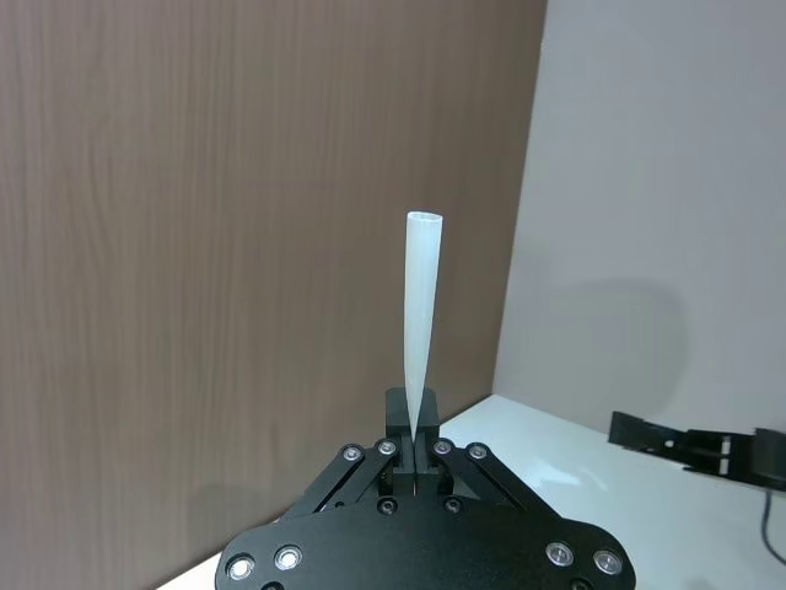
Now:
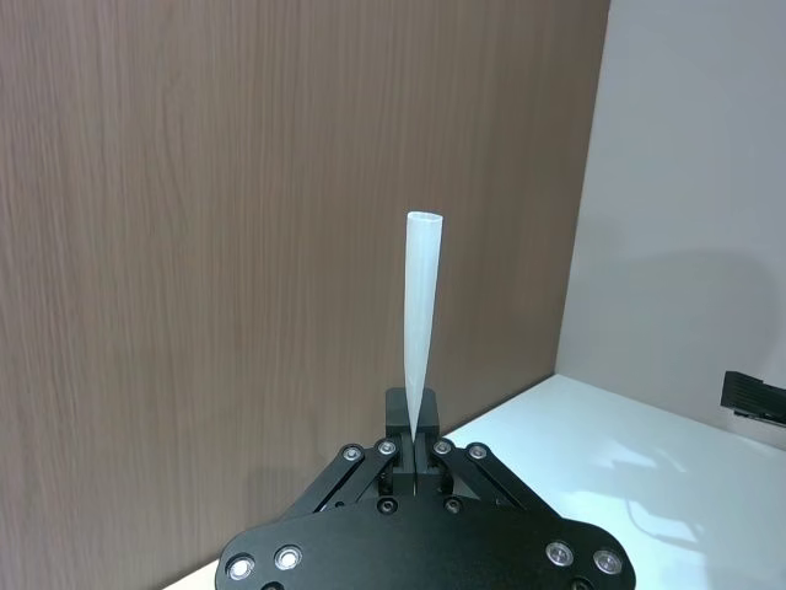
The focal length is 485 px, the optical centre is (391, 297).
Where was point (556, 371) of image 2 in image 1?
[494, 391]
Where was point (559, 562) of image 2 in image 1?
on the gripper
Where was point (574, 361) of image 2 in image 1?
[511, 381]
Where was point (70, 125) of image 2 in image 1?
out of view
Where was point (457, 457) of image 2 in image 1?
on the gripper
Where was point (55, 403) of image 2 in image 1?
out of view
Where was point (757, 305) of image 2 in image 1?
[669, 332]
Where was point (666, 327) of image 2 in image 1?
[592, 351]
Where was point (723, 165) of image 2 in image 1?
[639, 203]
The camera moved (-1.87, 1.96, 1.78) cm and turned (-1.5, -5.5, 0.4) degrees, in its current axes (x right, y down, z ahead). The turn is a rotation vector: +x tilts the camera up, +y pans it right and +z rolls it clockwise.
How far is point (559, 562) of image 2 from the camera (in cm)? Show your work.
Match in image 1: it moves with the camera, so can't triangulate
Depth by eye ≈ 12.3 cm
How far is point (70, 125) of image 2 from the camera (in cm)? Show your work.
Match in image 1: out of view, so can't triangulate
Depth by eye ≈ 27.3 cm
